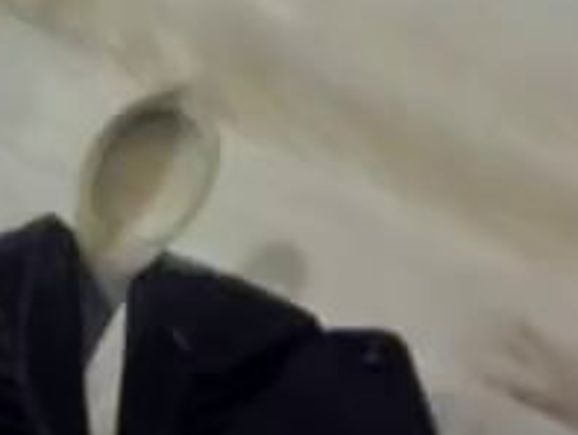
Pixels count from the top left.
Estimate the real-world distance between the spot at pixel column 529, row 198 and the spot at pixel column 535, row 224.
10 millimeters
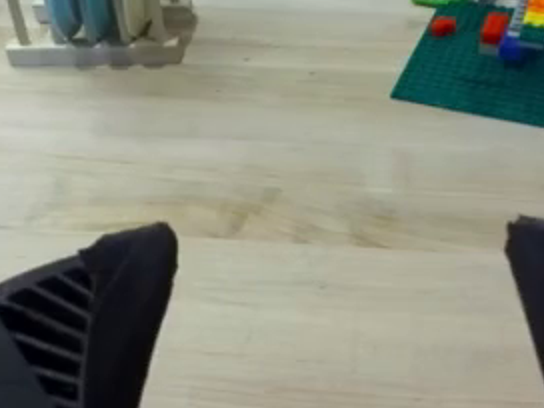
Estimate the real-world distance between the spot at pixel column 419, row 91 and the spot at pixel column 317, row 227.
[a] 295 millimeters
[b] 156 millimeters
[b]
